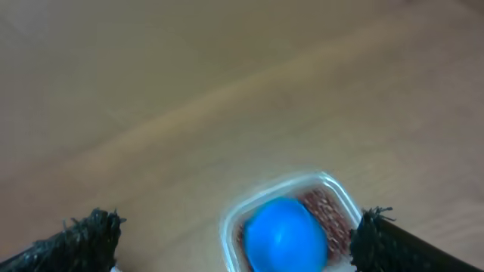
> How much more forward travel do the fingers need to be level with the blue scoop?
13.2 cm
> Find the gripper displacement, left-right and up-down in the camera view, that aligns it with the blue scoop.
right 5.0 cm, down 15.6 cm
